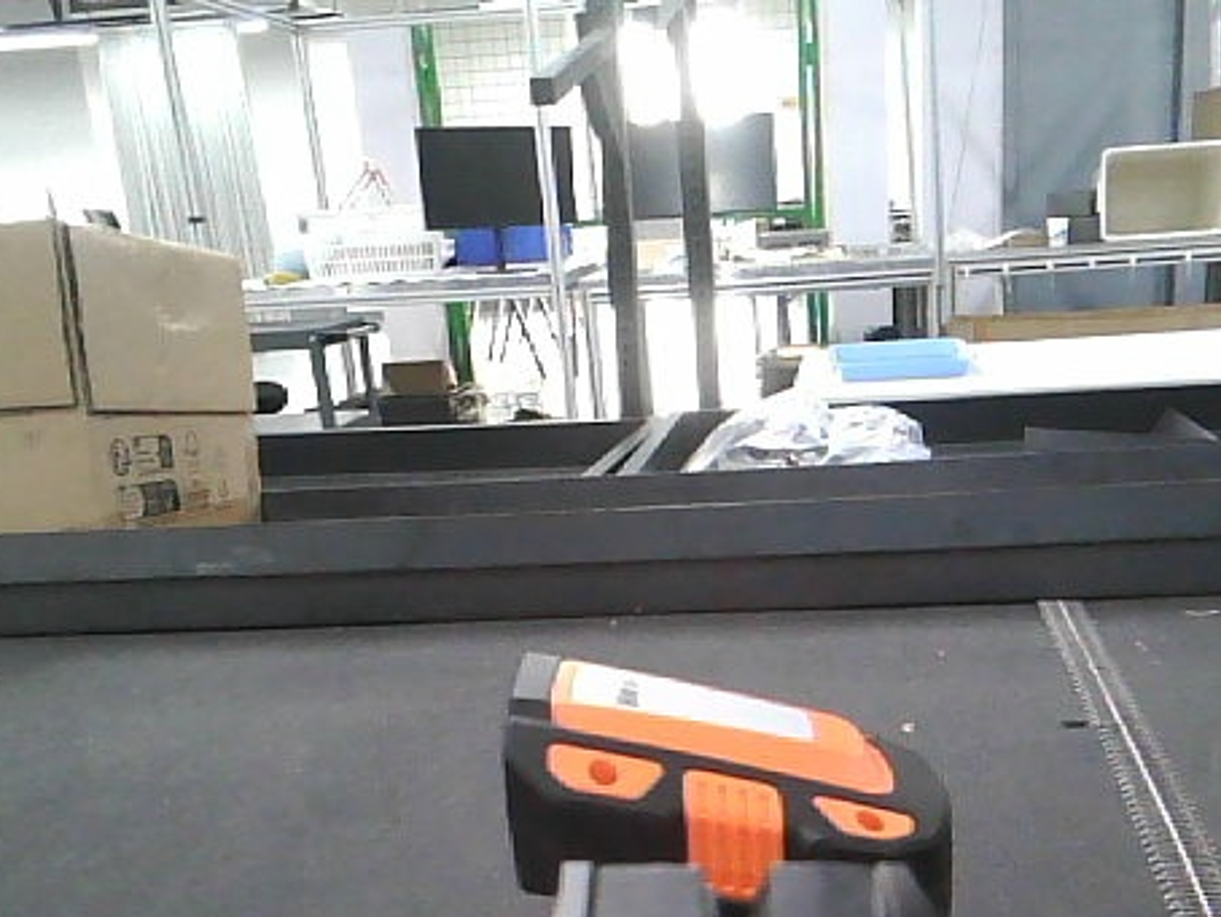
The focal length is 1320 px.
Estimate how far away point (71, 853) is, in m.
0.632
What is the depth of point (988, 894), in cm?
53.4
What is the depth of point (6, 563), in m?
0.939
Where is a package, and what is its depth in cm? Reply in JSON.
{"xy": [63, 369], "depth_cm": 93.4}
